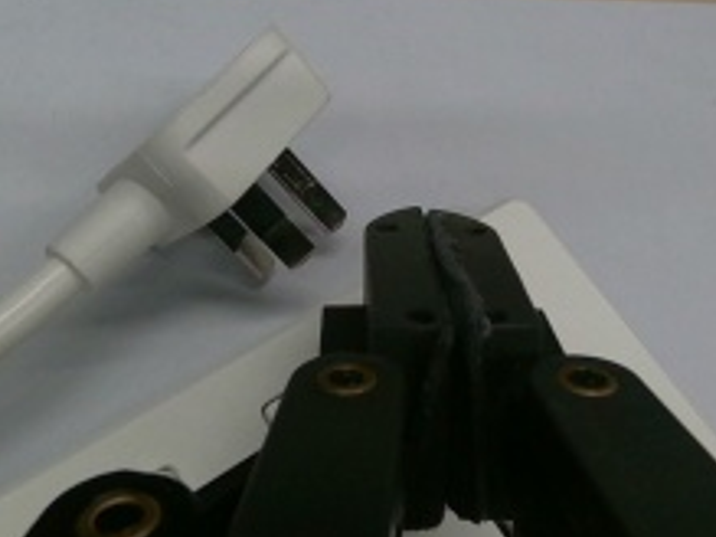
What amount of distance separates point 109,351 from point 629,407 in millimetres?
93

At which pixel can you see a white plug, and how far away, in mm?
[223, 135], 112 mm

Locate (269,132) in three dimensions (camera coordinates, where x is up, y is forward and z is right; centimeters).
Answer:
(2.2, 11.7, -1.4)

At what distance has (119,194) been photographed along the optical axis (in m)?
0.114

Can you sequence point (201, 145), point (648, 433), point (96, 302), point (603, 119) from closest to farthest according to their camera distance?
point (648, 433), point (201, 145), point (96, 302), point (603, 119)

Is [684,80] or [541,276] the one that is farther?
[684,80]

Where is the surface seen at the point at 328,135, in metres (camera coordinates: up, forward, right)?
(0.030, 0.159, -0.006)

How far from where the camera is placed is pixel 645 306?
15.7 cm

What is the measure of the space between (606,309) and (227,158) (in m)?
0.070

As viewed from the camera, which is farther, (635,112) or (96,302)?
(635,112)

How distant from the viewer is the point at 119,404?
126 millimetres

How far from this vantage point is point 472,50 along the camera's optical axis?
7.06 inches

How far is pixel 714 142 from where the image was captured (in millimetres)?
185

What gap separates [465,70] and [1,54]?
0.105 metres

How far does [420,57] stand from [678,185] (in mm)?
72

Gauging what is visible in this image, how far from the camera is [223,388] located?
0.104 metres

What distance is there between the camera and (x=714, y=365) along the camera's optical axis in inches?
6.08

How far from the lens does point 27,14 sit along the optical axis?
15.4 cm
